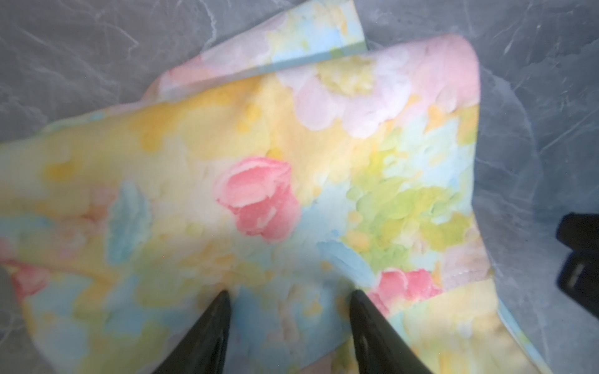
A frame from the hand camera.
- pixel (x=394, y=153) distance from viewpoint: 9 centimeters
- camera depth of pixel (x=157, y=287): 9 centimeters
- 3D dist pixel (x=394, y=153) to pixel (x=157, y=287): 11 centimeters
